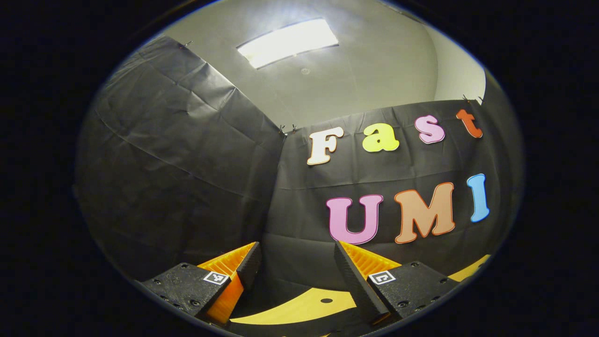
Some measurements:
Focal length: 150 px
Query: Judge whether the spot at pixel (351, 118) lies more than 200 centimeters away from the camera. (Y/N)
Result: N
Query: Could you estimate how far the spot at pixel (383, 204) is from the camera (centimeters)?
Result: 62.9
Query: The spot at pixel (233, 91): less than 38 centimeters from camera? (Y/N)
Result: N
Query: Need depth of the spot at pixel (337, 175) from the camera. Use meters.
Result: 0.847
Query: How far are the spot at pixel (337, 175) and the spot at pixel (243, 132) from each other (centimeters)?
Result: 65.7
